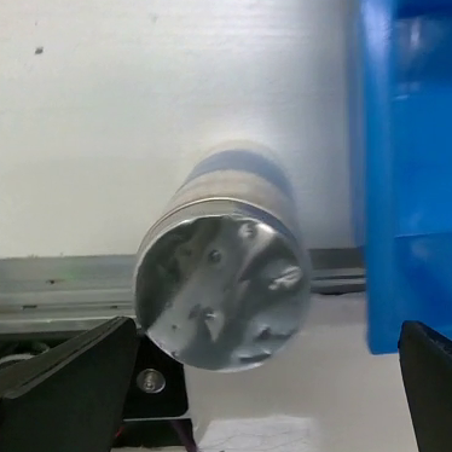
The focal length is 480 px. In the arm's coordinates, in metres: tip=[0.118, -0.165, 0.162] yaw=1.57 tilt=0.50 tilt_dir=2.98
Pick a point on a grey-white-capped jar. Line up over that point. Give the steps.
Grey-white-capped jar: pixel (222, 265)
Where the gripper would land: (264, 324)
Offset right in the picture ≈ -0.013 m
Offset up in the picture ≈ 0.020 m
Picture right, in the arm's axes = (cos(yaw), sin(yaw)) = (cos(1.57), sin(1.57)) = (0.001, 1.000)
Picture up, in the arm's axes = (-sin(yaw), cos(yaw)) = (-1.000, 0.001)
Move = offset right × picture right + offset up × picture up = -0.013 × (0.001, 1.000) + 0.020 × (-1.000, 0.001) = (-0.020, -0.013) m
Target = tip + move = (0.118, -0.165) + (-0.020, -0.013) = (0.098, -0.178) m
Length of the move = √((-0.020)² + (-0.013)²) = 0.024 m
Lined up to begin with (within 0.02 m)? 0.024 ≥ 0.02, so no
